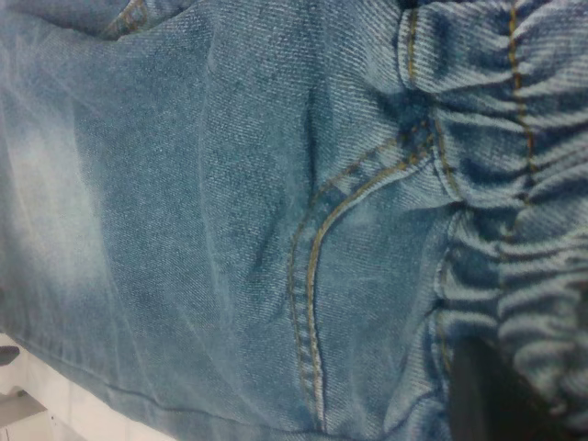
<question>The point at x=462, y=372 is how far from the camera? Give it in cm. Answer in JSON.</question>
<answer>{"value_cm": 11}</answer>
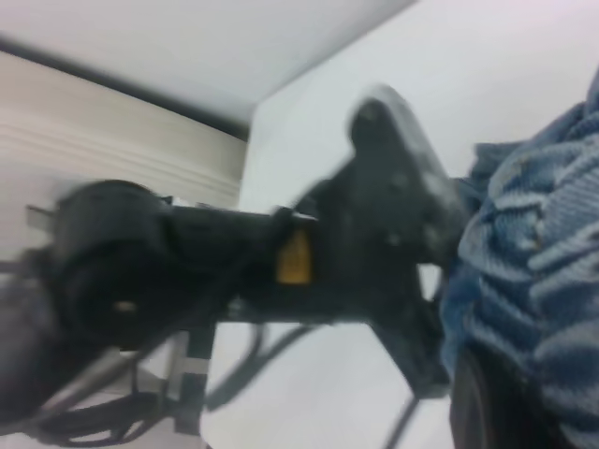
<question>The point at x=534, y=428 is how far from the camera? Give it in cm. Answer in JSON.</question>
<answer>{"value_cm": 9}</answer>
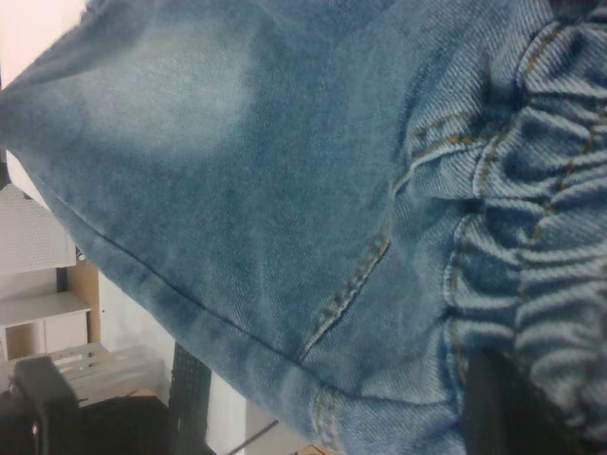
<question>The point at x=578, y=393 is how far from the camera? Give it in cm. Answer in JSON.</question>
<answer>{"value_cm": 11}</answer>
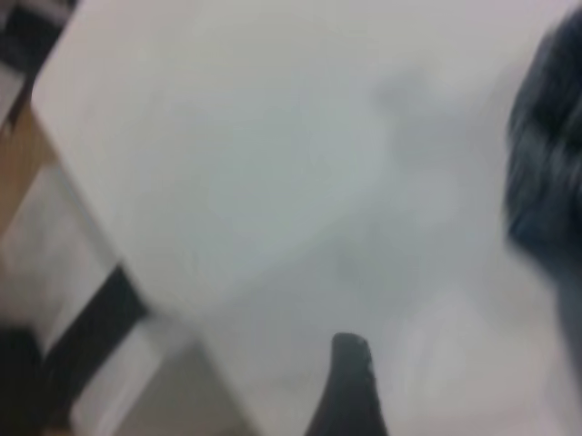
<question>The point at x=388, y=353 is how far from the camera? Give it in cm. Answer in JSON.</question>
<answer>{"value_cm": 36}</answer>
